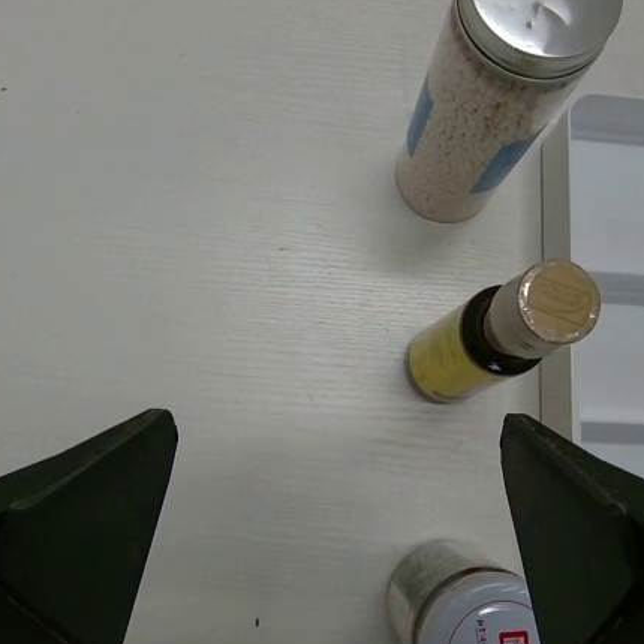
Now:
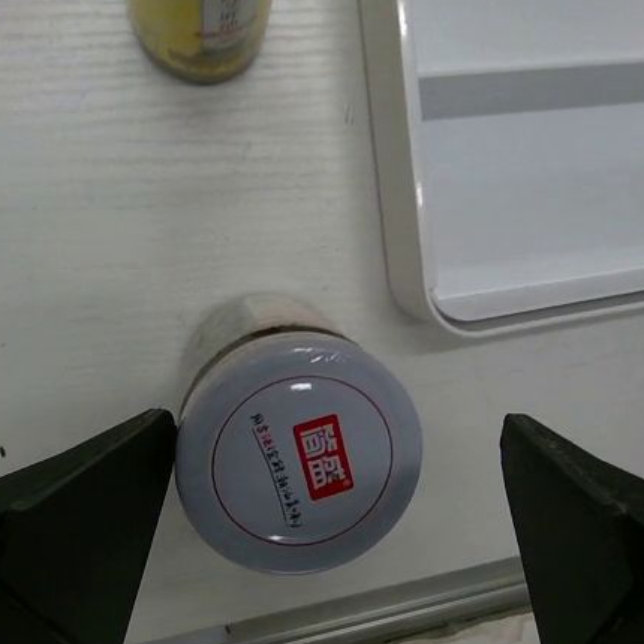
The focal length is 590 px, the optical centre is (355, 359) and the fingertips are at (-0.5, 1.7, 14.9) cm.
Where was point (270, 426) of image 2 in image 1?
[487, 629]
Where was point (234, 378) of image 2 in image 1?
[463, 597]
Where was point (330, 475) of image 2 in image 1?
out of view
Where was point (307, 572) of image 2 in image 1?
out of view
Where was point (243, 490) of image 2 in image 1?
out of view
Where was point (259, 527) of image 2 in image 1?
out of view
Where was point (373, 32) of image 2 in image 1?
[548, 388]
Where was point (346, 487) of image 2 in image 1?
out of view
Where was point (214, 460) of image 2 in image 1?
out of view
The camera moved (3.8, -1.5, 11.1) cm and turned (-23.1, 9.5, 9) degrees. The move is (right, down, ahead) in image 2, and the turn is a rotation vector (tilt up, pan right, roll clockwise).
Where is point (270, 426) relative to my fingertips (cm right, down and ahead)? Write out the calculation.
In image 1: (487, 629)
Lens distortion: small
With the camera's turn undone = (487, 629) rotated by (23.1, -9.5, -9) degrees = (398, 358)
Parallax in x = 398 - 270 = 128 px
Pixels from centre = 398 - 355 = 43 px
Depth = (focal length × move right - pixels from centre × move ahead) / parallax = (590 × 3.8 - 43 × 11.1) / 128 = (2242 - 477.3) / 128 = 1764.7 / 128 = 13.8 cm
Right of the camera = (x - centre x) × depth / focal length = (270 - 355) × 13.8 / 590 = -2.0 cm
Down from the camera = (y - centre y) × depth / focal length = (426 - 359) × 13.8 / 590 = 1.6 cm
Offset = (right, down, depth) - fingertips = (-2.0, 1.6, 13.8) - (-0.5, 1.7, 14.9) = (-1.5, -0.1, -1.1) cm
If I closed now, would that point be between the fingertips? yes
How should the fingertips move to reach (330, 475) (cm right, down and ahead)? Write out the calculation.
In image 1: out of view, so can't triangulate
Estimated depth ≈ 14.4 cm
Right of the camera = (x - centre x) × depth / focal length = (330 - 355) × 14.4 / 590 = -0.6 cm
Down from the camera = (y - centre y) × depth / focal length = (475 - 359) × 14.4 / 590 = 2.8 cm
Offset = (right, down, depth) - fingertips = (-0.6, 2.8, 14.4) - (-0.5, 1.7, 14.9) = (-0.1, 1.1, -0.5) cm
If I closed now, would that point be between the fingertips? yes
